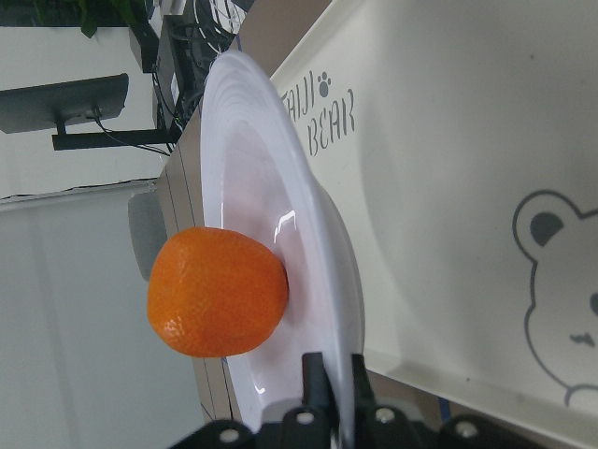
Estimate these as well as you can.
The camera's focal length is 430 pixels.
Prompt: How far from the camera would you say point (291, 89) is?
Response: About 40.0 centimetres

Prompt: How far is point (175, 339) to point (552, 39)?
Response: About 20.2 centimetres

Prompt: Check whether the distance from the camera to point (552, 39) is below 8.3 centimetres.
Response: No

